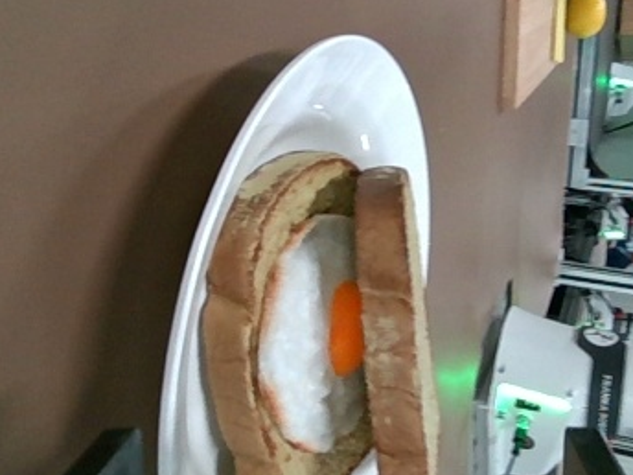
### Q: how far are the fingertips from the fried egg? Give it in cm. A rough figure will do. Just the number.
10

